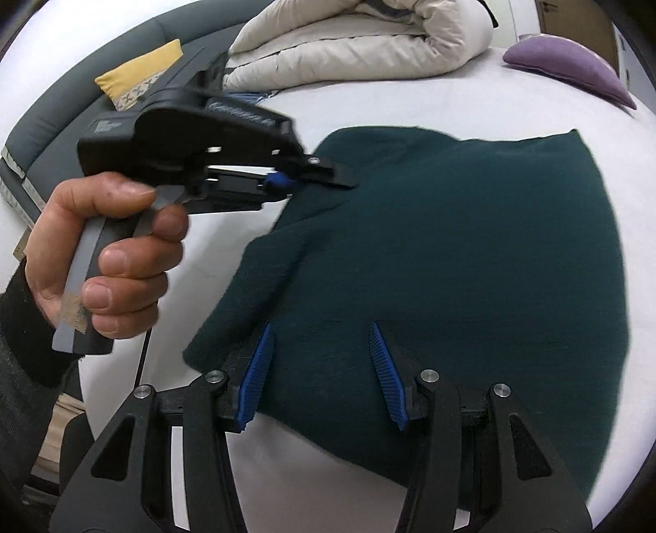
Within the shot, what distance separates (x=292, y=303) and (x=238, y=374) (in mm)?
63

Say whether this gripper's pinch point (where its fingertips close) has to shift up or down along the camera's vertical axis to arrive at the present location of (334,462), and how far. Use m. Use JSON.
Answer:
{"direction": "down", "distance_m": 0.056}

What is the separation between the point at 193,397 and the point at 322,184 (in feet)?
0.465

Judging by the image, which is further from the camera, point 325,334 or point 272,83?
point 272,83

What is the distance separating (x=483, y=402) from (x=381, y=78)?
0.608 metres

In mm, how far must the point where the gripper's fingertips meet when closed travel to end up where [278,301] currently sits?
32

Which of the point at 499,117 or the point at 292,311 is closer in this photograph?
the point at 292,311

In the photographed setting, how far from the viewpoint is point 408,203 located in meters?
0.134

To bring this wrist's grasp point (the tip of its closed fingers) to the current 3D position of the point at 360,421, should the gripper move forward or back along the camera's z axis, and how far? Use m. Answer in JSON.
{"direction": "back", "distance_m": 0.038}

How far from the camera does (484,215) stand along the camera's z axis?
0.362 ft

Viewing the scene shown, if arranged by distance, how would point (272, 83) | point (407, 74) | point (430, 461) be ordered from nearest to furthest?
point (430, 461)
point (407, 74)
point (272, 83)

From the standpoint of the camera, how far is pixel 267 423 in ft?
0.375

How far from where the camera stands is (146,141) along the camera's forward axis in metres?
0.083

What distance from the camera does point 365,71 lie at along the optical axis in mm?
451

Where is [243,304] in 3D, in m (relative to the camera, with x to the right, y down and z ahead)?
(-0.043, 0.021, 0.130)

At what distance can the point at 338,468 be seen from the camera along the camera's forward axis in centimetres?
9.0

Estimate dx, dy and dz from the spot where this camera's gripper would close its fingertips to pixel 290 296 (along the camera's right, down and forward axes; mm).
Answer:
(-20, -20, 7)

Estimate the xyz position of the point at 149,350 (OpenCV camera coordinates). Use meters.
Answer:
(-0.150, 0.073, 0.172)

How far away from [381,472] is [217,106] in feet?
0.571

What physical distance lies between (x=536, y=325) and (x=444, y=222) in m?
0.071

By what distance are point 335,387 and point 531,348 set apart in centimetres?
9.1

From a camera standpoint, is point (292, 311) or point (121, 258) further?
point (292, 311)

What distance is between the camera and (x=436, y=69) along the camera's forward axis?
0.361 metres

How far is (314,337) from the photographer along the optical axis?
0.120 metres

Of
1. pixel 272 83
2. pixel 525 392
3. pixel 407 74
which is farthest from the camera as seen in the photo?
pixel 272 83

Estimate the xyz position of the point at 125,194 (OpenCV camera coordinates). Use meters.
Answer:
(-0.088, -0.031, 0.084)

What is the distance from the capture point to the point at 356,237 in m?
0.138
